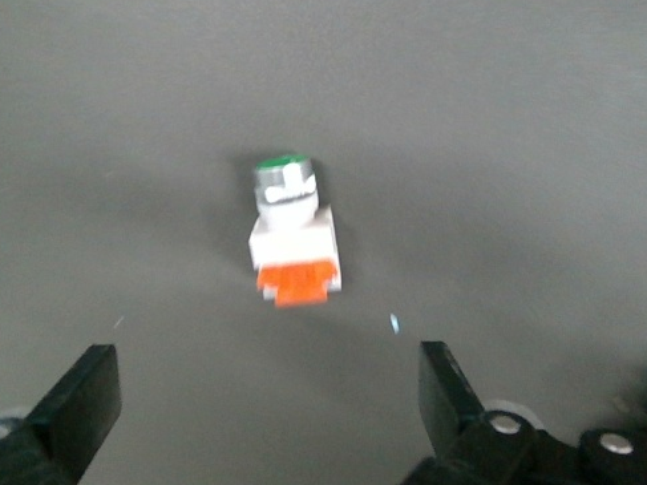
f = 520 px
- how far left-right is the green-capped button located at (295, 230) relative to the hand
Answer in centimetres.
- Right 0.7 cm.
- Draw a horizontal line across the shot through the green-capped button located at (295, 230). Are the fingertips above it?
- No.
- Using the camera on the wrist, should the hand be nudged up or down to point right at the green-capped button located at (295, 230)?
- Up.
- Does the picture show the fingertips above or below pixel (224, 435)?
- Above.
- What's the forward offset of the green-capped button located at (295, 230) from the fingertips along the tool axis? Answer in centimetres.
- Around 6.8 cm.
